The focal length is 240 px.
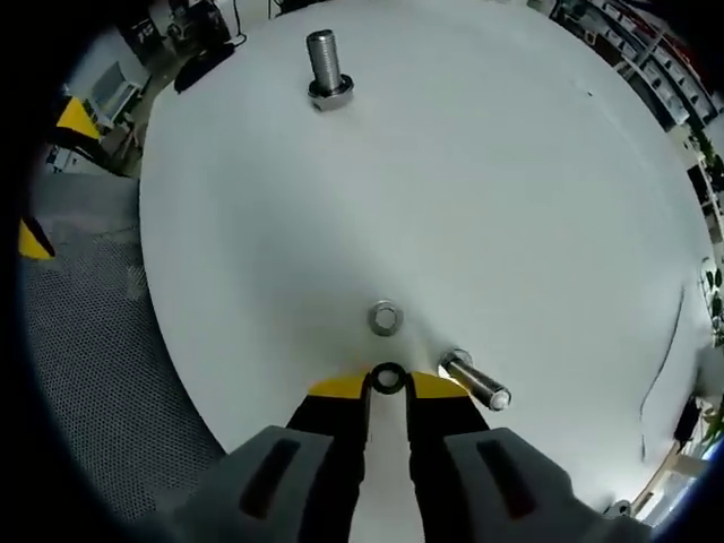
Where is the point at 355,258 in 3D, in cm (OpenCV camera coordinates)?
(-1.3, -0.6, 13.3)

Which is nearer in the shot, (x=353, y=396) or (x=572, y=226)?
(x=353, y=396)

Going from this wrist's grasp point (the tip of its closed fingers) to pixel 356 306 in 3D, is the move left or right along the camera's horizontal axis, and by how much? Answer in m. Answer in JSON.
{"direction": "left", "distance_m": 0.023}

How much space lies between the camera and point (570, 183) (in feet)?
0.469

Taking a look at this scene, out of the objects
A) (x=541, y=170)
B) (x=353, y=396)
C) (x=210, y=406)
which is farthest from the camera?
(x=541, y=170)

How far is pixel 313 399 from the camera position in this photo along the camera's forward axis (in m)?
0.077

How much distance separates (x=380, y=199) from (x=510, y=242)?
0.086 meters

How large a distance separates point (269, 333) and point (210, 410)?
0.084 meters

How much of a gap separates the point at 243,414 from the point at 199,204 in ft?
0.516

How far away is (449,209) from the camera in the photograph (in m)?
0.138

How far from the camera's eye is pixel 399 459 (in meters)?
0.112

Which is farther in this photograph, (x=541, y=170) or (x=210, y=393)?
(x=541, y=170)

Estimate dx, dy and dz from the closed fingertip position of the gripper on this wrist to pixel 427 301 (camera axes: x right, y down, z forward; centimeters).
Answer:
(1.5, -3.8, 0.1)

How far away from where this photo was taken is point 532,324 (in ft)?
0.410

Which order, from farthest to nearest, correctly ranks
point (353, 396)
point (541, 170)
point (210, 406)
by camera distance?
1. point (541, 170)
2. point (210, 406)
3. point (353, 396)

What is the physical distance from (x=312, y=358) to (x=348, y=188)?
0.338 ft

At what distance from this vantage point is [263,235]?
0.137m

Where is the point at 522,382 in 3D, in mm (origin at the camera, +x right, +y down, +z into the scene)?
(90, 71, 118)

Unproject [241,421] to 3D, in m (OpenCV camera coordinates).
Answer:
(-0.091, 0.101, 0.116)

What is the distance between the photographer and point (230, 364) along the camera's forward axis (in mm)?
123

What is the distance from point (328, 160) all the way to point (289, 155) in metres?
0.031

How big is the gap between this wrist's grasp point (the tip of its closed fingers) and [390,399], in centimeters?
2.0

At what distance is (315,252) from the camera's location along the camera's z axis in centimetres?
13.4

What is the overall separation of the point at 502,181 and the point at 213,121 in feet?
0.877

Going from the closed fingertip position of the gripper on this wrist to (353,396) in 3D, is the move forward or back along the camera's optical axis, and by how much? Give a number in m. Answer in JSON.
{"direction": "back", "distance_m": 0.047}

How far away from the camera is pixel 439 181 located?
142mm
